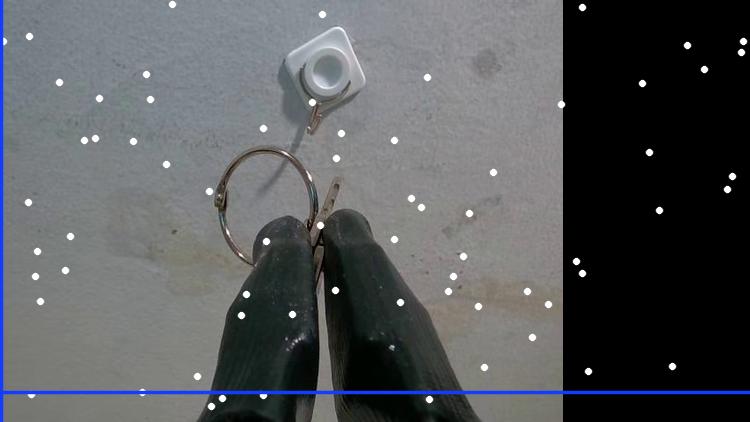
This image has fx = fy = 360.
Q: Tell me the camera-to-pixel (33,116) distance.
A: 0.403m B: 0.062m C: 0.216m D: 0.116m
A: C
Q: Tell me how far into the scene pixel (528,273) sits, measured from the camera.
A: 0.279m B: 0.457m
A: A
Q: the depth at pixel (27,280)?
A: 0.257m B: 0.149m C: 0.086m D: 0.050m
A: A
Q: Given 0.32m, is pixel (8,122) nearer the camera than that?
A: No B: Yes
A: B
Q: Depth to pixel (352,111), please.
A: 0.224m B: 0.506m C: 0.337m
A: A
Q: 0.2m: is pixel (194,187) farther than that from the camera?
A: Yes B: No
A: A
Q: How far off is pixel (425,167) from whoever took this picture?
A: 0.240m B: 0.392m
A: A
